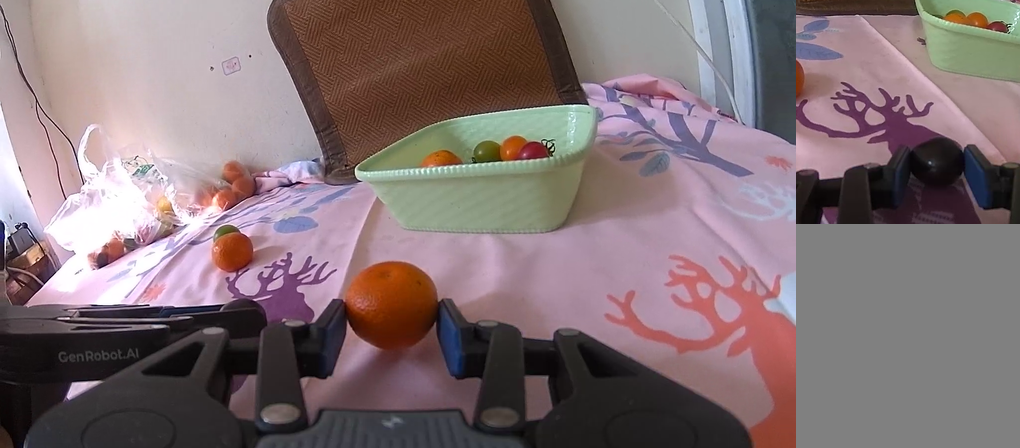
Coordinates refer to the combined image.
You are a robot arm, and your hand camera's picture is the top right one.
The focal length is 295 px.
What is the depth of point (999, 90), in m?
0.27
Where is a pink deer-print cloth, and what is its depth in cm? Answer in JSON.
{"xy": [863, 128], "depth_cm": 18.8}
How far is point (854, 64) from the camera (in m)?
0.26
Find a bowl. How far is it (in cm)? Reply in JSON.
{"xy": [993, 57], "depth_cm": 27.3}
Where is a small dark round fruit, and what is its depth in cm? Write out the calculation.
Position in the image: (936, 170)
Endpoints: (936, 137), (938, 186)
Apparent size = √((938 - 936)² + (186 - 137)²) = 49 px
Actual size ≈ 2.5 cm
Depth = focal length × actual size / apparent size = 295 × 2.5 / 49 = 15.1 cm
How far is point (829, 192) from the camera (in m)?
0.09
